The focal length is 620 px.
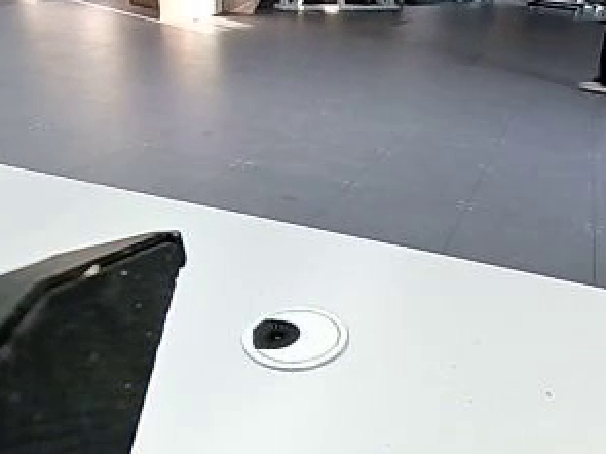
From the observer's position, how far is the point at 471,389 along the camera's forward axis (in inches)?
12.41

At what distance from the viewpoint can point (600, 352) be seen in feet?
1.112

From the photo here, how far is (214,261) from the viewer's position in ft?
1.424

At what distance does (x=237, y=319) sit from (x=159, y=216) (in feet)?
0.511

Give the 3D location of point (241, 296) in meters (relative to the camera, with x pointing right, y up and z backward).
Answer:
(-0.037, -0.043, -0.394)

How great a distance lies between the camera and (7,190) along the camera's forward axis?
538 millimetres

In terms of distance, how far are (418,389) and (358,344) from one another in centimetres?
4.8

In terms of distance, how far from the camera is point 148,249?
0.095 m

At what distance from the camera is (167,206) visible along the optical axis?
512 millimetres

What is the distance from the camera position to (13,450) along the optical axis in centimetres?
6.7

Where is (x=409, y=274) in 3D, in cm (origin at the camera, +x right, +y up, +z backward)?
(7.3, -3.2, -41.9)

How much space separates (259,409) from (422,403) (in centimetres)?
7.9

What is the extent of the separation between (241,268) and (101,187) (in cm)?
17.8

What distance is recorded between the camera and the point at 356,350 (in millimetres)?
346

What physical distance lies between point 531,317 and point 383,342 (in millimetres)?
98

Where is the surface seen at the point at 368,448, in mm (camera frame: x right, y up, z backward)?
(30, -100, -282)

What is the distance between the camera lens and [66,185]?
54.8 centimetres

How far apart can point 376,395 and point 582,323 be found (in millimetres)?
146
